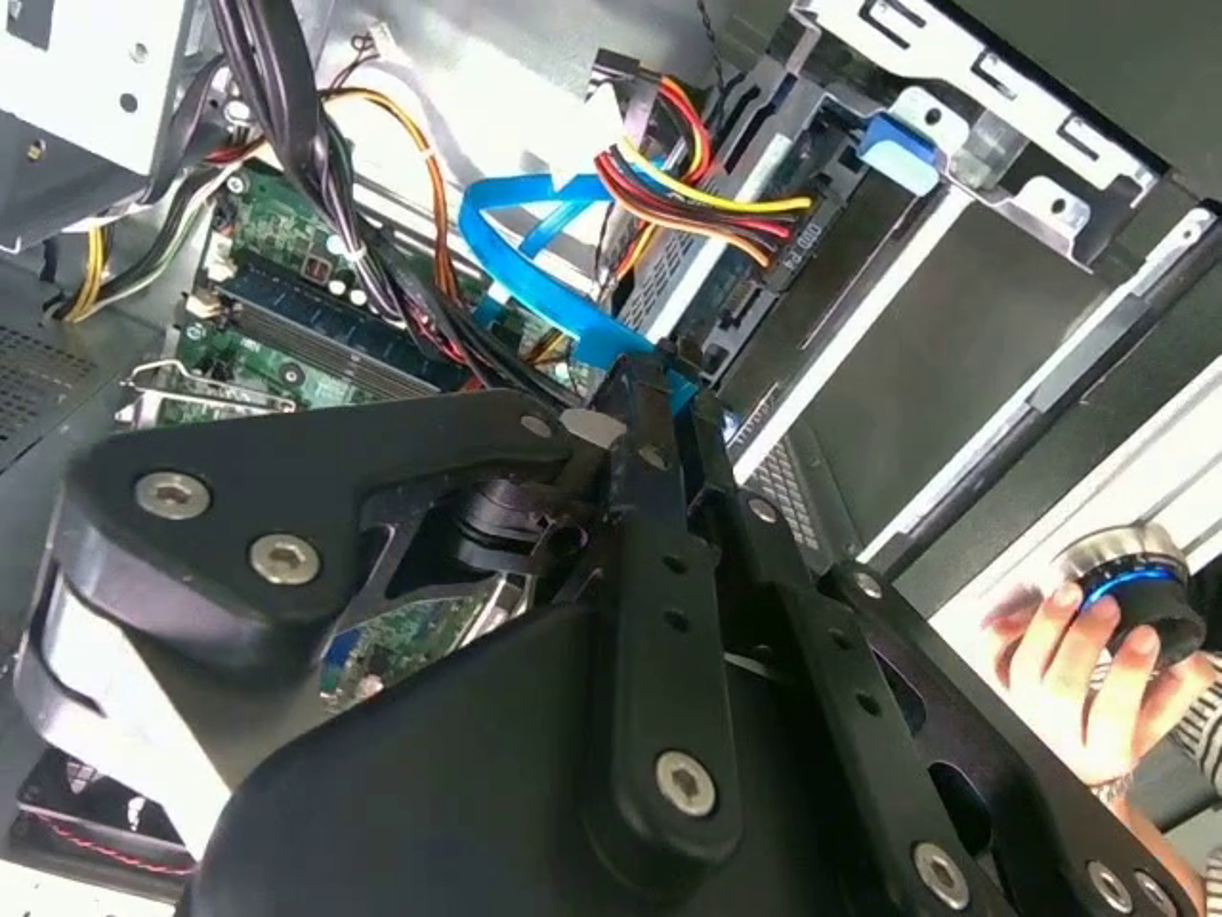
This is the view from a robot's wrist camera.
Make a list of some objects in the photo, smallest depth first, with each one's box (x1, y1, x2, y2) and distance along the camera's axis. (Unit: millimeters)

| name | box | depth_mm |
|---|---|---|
| multicolored power cable | [596, 76, 813, 283] | 168 |
| black cable bundle | [210, 0, 575, 405] | 175 |
| black cable bundle | [141, 55, 223, 204] | 217 |
| black cable bundle | [99, 168, 216, 300] | 301 |
| green motherboard | [223, 164, 594, 390] | 305 |
| green motherboard | [153, 168, 485, 711] | 335 |

